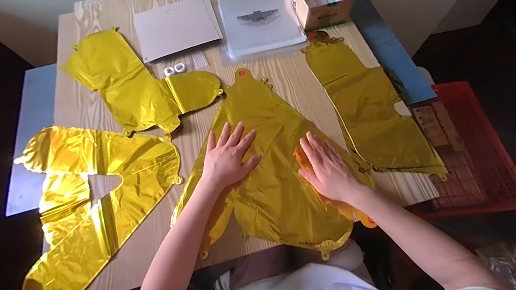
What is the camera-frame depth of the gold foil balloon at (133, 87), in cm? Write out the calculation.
Edge pixels: (73, 46), (204, 106)
True size across the line of sight ≈ 35.9 cm
Size in the image = √((204 - 73)² + (106 - 46)²) = 144 px
Focal length ≈ 230 px
Distance = focal length · true size / size in the image = 230 · 35.9 / 144 = 57.3 cm
